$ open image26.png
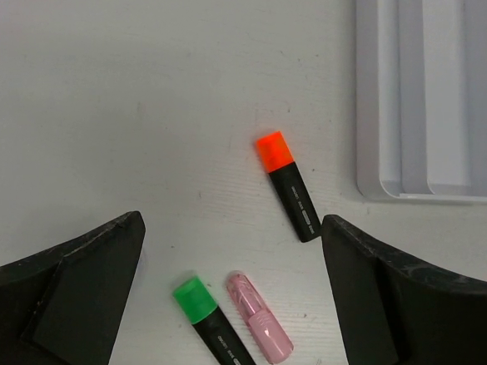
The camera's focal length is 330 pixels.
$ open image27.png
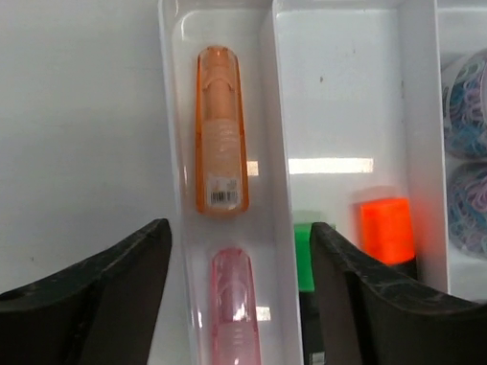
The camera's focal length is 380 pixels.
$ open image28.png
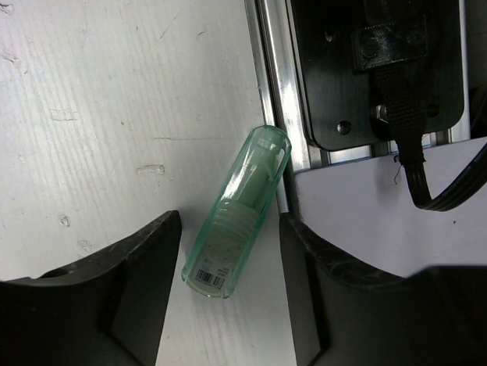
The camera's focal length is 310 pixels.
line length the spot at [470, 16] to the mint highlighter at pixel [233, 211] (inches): 5.4
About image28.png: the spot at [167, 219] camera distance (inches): 5.1
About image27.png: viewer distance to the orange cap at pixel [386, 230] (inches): 7.6
